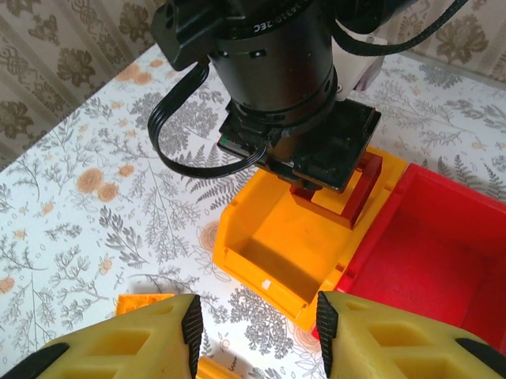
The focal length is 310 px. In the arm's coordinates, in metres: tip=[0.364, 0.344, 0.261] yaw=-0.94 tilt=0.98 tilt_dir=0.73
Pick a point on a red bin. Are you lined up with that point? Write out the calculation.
Red bin: at (443, 237)
Spot straight below the gripper: (295, 350)
Error right in the picture ≈ 0.165 m
Error up in the picture ≈ 0.101 m
Picture right, in the arm's axes = (cos(yaw), sin(yaw)) = (cos(-0.94), sin(-0.94)) = (0.590, -0.808)
Picture up, in the arm's axes = (-sin(yaw), cos(yaw)) = (0.808, 0.590)
Move = error right × picture right + error up × picture up = 0.165 × (0.590, -0.808) + 0.101 × (0.808, 0.590) = (0.179, -0.074) m
Goal = tip + move = (0.364, 0.344) + (0.179, -0.074) = (0.543, 0.270) m
Length of the move = √(0.179² + (-0.074)²) = 0.194 m
Lined up (within 0.02 m)? 0.194 ≥ 0.02, so no
